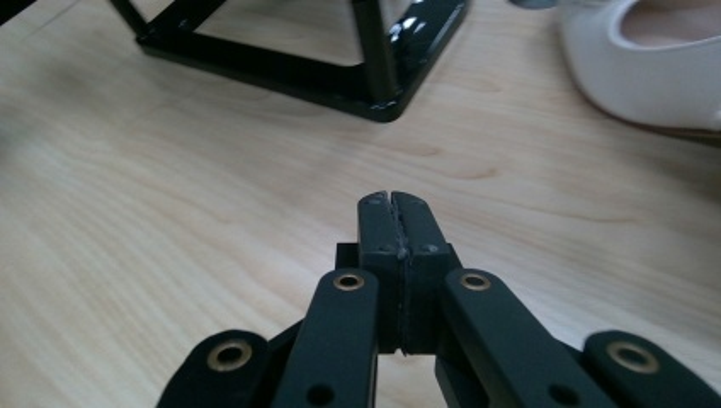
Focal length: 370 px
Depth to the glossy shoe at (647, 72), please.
165 millimetres
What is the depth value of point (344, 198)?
208 millimetres
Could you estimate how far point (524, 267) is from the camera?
167 millimetres
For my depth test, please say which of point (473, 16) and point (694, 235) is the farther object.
point (473, 16)
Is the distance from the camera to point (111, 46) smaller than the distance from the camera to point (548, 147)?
no
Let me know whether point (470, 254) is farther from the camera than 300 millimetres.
no
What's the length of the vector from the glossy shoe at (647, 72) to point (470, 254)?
114 millimetres
